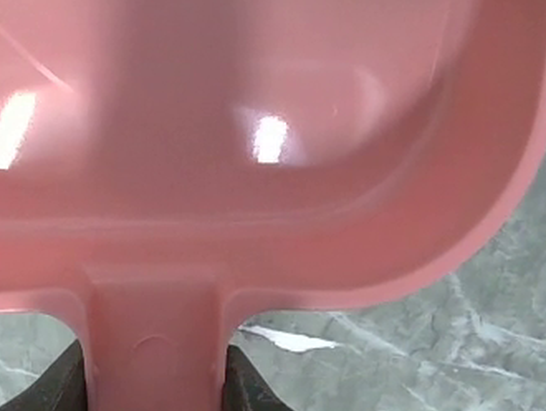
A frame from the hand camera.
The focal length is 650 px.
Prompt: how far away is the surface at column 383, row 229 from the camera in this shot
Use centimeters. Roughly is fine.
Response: It's 13 centimeters away.

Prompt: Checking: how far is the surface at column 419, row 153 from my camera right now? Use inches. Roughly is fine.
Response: 6 inches, roughly.

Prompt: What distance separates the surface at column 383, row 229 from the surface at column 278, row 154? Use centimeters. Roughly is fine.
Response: Approximately 3 centimeters.

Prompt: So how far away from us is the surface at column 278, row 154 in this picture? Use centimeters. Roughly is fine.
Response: I'd estimate 14 centimeters.

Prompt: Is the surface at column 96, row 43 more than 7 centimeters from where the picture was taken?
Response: Yep.

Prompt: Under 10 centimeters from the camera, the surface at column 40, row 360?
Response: Nope.

